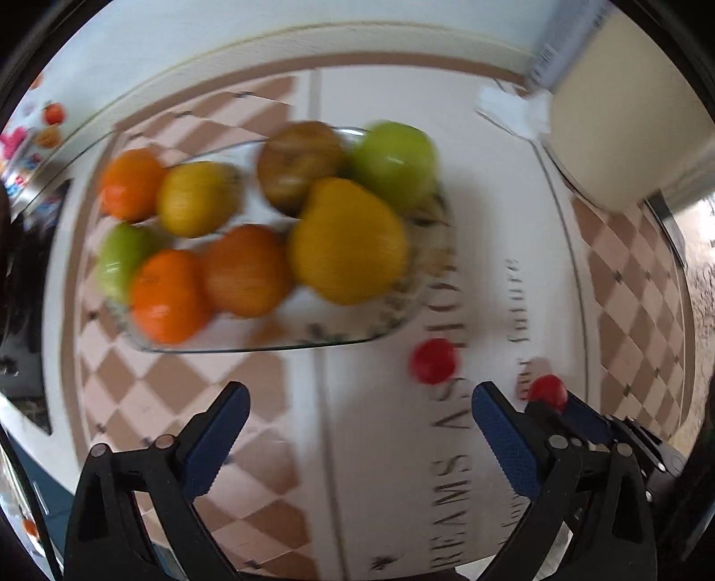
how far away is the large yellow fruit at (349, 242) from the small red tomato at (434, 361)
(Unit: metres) 0.087 m
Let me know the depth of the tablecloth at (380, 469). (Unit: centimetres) 16.7 cm
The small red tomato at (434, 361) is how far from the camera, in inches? 6.2 in
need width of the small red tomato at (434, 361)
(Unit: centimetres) 3.1 cm
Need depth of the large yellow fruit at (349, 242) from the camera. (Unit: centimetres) 12.4 cm
